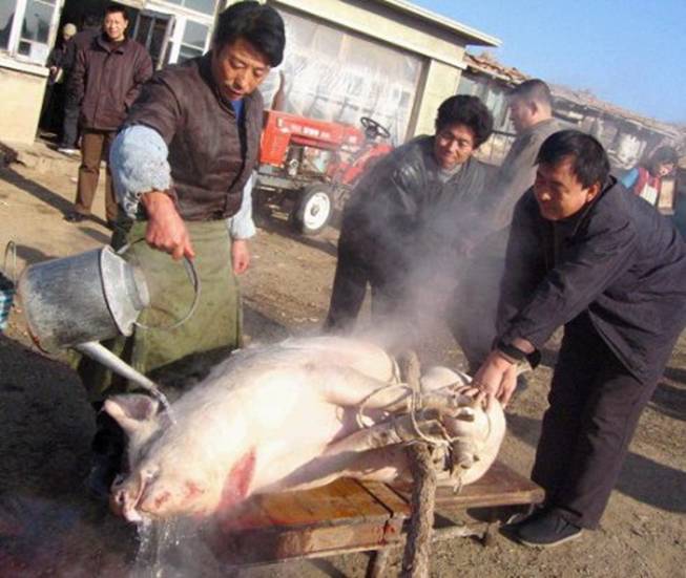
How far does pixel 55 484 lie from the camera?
351 cm

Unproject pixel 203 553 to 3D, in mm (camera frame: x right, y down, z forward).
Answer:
(-614, 1163, 3201)

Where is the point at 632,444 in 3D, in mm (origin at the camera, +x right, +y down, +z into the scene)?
(2241, 1202, 5629)

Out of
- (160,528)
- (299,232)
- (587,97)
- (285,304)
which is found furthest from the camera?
(587,97)

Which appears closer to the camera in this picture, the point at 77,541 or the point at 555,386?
the point at 77,541

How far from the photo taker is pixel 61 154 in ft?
36.5

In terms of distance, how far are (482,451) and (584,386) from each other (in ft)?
3.30

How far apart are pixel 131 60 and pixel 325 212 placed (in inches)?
128

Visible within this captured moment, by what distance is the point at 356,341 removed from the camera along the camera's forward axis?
3.27m

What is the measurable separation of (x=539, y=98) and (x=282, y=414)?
395cm

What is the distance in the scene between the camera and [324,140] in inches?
411

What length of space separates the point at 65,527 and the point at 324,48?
39.7ft

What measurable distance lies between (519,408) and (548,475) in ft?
5.99

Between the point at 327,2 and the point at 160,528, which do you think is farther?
the point at 327,2

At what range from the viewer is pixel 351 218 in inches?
183

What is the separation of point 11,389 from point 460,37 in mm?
13665

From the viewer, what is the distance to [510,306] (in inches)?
155

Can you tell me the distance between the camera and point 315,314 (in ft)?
23.0

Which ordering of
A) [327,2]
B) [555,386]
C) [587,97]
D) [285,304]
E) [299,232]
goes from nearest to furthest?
[555,386] < [285,304] < [299,232] < [327,2] < [587,97]

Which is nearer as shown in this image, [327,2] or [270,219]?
[270,219]

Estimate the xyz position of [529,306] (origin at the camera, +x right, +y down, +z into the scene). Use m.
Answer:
(0.80, 0.08, 3.11)

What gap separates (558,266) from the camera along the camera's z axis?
3152 millimetres

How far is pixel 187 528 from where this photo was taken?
112 inches
